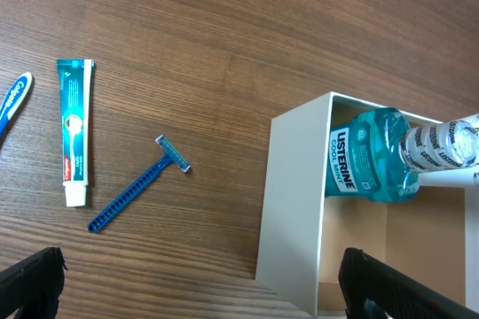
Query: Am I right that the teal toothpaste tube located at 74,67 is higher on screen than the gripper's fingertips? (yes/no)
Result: yes
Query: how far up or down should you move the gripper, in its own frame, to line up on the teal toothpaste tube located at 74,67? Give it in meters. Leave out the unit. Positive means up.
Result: 0.031
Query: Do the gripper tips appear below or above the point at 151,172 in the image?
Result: below
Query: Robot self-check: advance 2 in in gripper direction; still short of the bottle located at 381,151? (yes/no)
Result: yes
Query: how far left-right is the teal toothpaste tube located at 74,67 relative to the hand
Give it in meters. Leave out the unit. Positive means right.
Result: -0.125
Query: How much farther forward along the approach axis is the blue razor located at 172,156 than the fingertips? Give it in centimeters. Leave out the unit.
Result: 19.0
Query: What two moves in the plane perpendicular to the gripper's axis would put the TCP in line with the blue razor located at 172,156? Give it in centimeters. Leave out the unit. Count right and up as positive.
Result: [-3.1, -5.1]
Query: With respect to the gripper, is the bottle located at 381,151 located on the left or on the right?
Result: right
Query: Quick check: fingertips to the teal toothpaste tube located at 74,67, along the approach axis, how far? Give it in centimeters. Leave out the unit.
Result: 21.8
